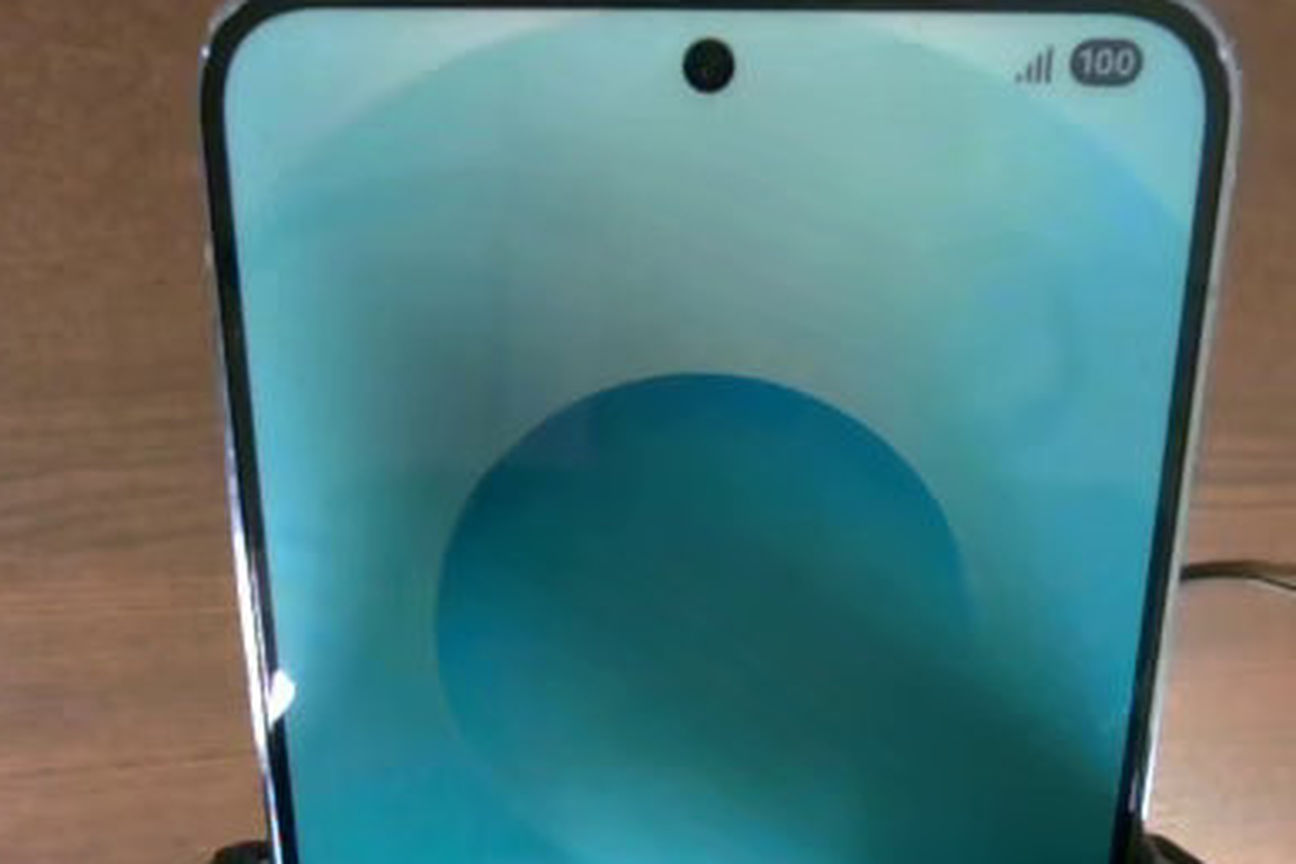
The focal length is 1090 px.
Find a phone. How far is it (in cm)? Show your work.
Position in the image: (718, 256)
Endpoints: (239, 542), (1173, 542)
Size in the image = 1173 − 239 = 934 px
True size ≈ 6.9 cm
Distance from the camera = focal length × true size ÷ size in the image = 1090 × 6.9 ÷ 934 = 8.1 cm
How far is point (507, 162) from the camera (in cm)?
7.4
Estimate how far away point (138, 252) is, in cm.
25.6
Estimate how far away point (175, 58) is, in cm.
24.7
